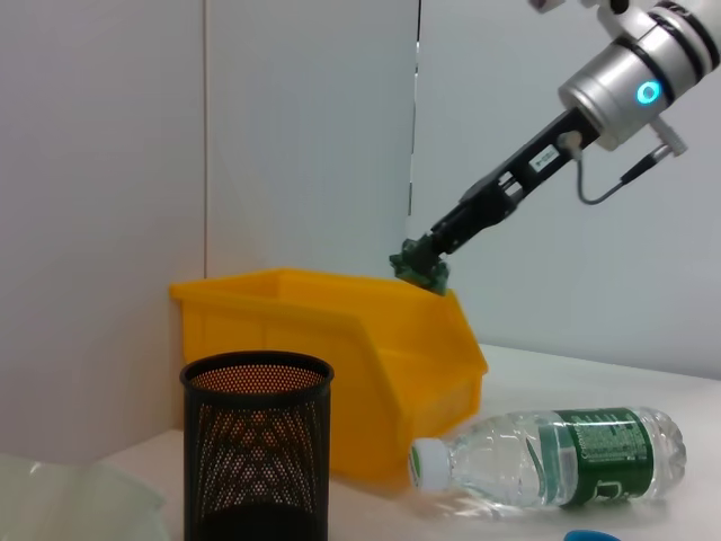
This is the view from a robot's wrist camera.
Camera distance of the point at (659, 380)? Use a full sentence. -> In this image, the depth of the point at (659, 380) is roughly 74.1 cm.
Camera distance of the point at (124, 335)? Use a full sentence. -> In camera coordinates, the point at (124, 335) has a depth of 50.8 cm.
Of the two, the point at (310, 391) and the point at (444, 325), which is closest to the camera? Use a full sentence. -> Of the point at (444, 325) and the point at (310, 391), the one nearer the lens is the point at (310, 391).
Under 180 cm from the camera, the point at (337, 129)? (yes/no) -> yes
